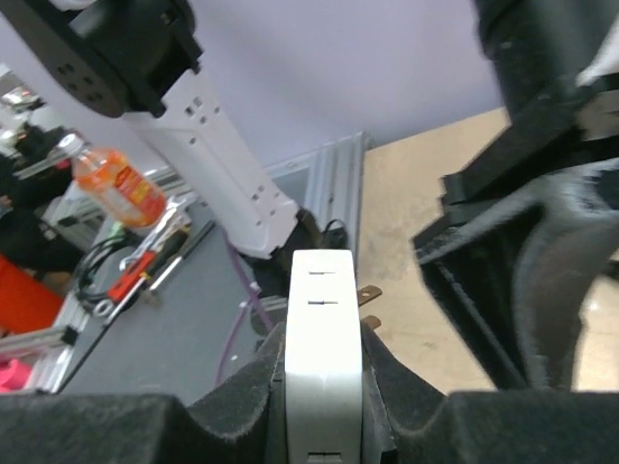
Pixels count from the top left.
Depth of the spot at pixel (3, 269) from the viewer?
The spot at pixel (3, 269) sits about 221.8 centimetres away.

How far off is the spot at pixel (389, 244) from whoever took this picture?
Maybe 61.8 centimetres.

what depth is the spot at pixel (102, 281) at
Close to 87.2 centimetres.

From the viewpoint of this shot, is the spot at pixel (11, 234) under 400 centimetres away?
Yep.

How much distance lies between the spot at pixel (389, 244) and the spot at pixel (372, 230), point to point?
3.9 centimetres or so.

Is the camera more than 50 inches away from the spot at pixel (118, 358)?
Nope.

